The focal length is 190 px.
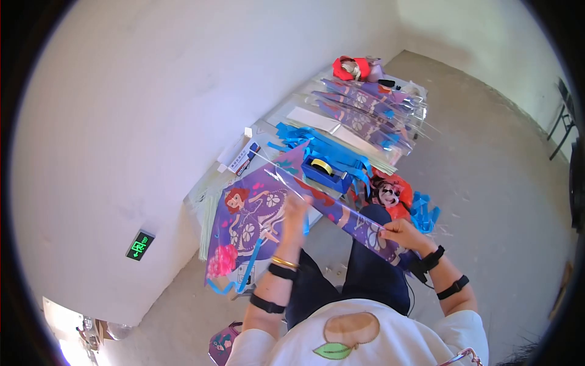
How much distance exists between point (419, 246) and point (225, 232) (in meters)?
0.84

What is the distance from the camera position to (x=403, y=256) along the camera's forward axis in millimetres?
423

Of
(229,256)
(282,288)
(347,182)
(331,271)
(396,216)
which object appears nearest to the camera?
(282,288)

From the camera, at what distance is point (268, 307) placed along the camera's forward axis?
1.145 ft

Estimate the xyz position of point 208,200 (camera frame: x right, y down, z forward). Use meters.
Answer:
(-0.541, 0.095, 1.035)

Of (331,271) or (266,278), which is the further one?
(331,271)

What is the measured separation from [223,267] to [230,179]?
51.1 cm

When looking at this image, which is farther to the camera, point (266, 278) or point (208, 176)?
point (208, 176)

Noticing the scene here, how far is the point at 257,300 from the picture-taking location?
1.179 ft

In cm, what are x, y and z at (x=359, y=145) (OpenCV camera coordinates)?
(28.4, -18.6, 83.3)

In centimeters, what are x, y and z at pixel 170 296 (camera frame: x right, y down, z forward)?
(-141.8, 123.5, 143.4)

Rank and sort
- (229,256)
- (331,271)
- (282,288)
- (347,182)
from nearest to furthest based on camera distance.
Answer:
(282,288), (347,182), (229,256), (331,271)

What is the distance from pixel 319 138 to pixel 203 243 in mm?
838

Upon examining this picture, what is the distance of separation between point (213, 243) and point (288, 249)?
636 mm

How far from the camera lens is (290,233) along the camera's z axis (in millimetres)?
434

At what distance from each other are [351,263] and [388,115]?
69.7 centimetres

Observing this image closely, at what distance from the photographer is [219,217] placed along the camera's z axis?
3.081 ft

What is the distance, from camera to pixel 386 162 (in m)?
0.75

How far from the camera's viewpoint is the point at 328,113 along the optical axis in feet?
3.22

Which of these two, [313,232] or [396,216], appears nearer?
[396,216]

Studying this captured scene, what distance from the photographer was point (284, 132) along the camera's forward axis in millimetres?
1059

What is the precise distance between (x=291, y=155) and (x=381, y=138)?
17.73 inches

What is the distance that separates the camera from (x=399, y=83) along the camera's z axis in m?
0.97
